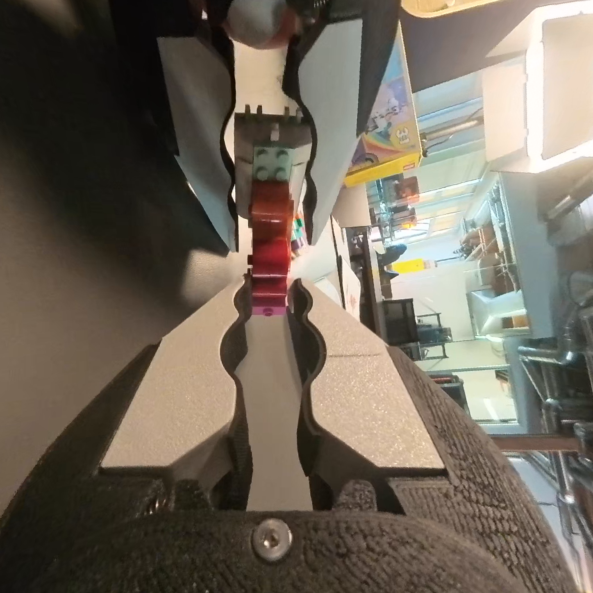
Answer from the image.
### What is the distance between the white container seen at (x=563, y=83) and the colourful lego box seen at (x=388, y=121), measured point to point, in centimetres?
roughly 26.5 centimetres

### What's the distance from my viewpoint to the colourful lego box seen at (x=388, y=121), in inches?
roughly 18.1 inches

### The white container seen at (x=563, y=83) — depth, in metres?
roughly 0.506 metres

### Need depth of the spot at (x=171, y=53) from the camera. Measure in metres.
roughly 0.119 metres

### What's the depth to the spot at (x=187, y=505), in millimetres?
roughly 55 millimetres

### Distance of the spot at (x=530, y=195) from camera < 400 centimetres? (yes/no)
no

